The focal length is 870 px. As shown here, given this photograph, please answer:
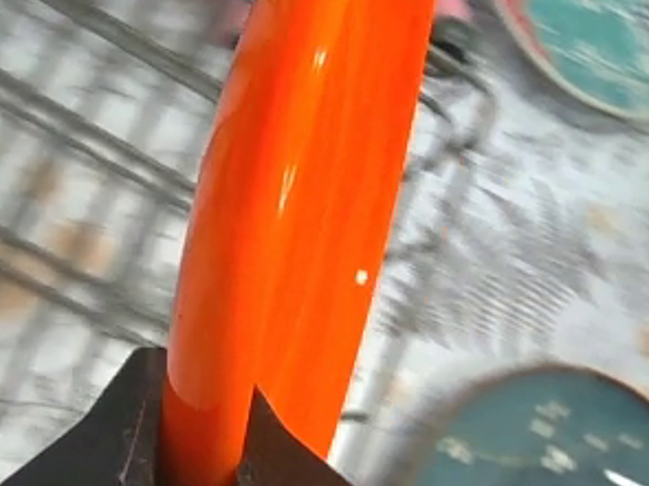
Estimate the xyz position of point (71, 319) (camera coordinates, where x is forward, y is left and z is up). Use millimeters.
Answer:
(400, 121, -37)

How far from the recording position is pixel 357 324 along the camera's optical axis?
0.726ft

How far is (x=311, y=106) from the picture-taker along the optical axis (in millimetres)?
104

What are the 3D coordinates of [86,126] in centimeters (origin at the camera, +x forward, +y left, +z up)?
(41.9, 11.8, 5.8)

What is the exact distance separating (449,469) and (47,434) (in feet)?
0.670

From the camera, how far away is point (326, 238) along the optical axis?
20.2 centimetres

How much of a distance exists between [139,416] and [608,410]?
0.433 metres

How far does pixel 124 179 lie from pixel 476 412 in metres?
0.217

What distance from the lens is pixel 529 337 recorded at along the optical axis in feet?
1.680

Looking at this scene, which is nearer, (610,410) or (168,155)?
(168,155)

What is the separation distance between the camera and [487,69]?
1.773 feet

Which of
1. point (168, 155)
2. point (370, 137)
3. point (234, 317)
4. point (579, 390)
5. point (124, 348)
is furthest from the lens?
point (579, 390)

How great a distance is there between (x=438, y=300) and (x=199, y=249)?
40.0cm

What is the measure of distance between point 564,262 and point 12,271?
320 millimetres

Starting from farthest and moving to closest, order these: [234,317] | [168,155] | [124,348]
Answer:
[168,155] → [124,348] → [234,317]

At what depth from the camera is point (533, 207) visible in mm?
533

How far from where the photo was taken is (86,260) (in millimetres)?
408

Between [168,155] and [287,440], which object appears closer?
[287,440]

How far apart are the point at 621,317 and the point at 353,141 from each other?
39.0 centimetres

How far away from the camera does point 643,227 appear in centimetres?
56.6

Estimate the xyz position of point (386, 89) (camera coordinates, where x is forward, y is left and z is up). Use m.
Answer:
(0.200, -0.013, 0.035)

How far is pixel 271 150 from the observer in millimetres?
99

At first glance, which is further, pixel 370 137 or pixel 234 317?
pixel 370 137
